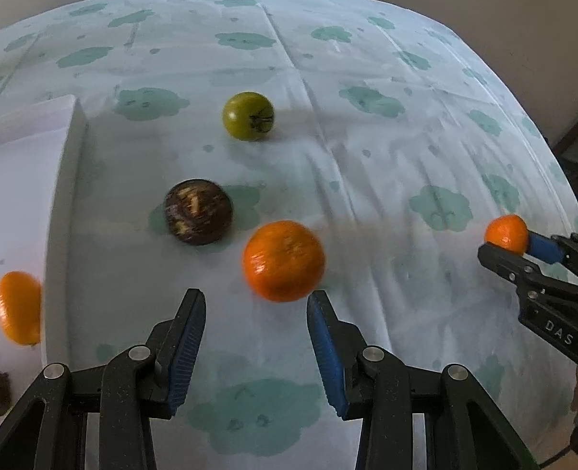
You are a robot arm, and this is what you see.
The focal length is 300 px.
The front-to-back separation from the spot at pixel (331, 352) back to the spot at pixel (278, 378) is fifty-nine millimetres.
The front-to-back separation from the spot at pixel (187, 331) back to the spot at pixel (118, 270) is sixty-one millimetres.
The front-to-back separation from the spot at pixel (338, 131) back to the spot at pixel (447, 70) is one hundred twenty-one millimetres.
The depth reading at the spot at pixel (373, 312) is one hundred seventy millimetres.
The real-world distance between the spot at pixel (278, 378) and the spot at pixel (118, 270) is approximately one hundred eight millimetres.
